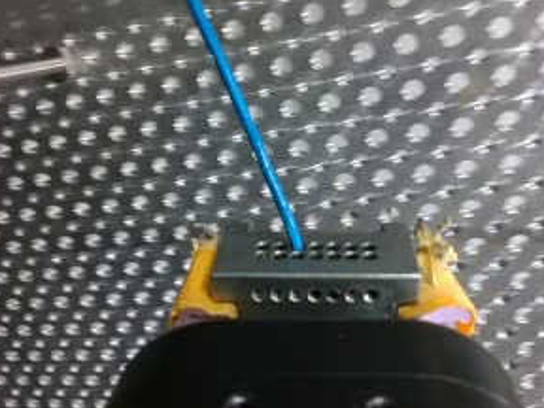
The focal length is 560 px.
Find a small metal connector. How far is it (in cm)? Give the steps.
Position in the image: (314, 259)
Edges: (212, 271), (418, 271)
Span in pixels = 418 - 212 = 206 px
Actual span: about 4.4 cm
Depth = focal length * actual span / span in pixels = 560 * 4.4 / 206 = 12.0 cm
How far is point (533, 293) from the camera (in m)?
0.283
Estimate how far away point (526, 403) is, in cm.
30.7
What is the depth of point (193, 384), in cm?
7.8
